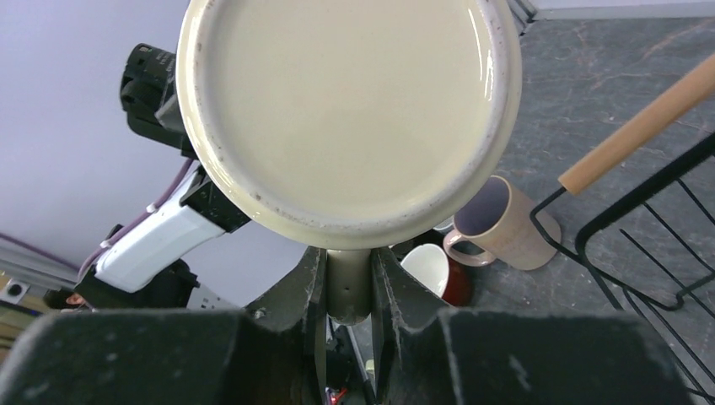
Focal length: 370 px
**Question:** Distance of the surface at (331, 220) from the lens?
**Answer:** 104 millimeters, roughly.

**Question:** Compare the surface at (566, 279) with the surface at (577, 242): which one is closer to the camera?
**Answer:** I'd say the surface at (577, 242).

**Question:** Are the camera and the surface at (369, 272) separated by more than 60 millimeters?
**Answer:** Yes.

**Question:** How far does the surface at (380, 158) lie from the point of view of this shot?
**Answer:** Estimated at 104 millimeters.

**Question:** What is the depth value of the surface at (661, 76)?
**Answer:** I'd estimate 458 millimeters.

